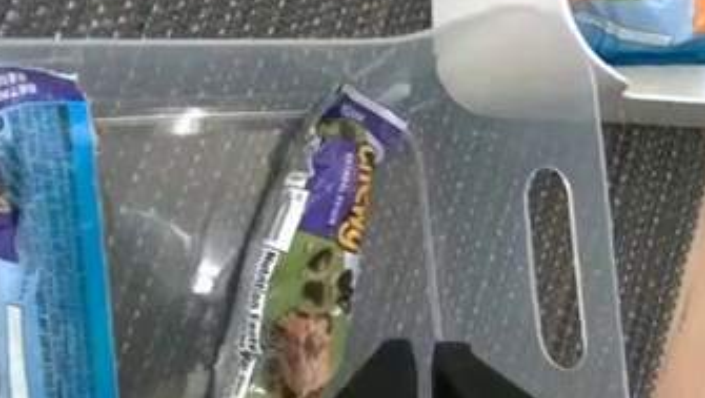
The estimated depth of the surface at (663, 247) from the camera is 286 mm.
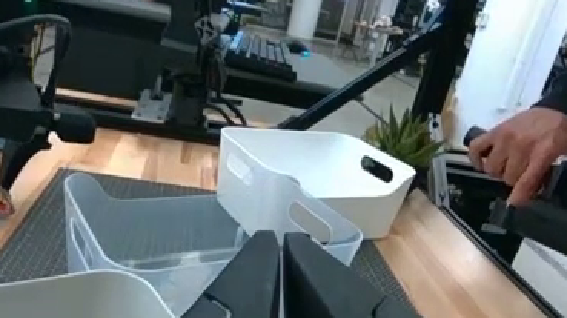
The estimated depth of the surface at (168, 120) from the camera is 749 mm.
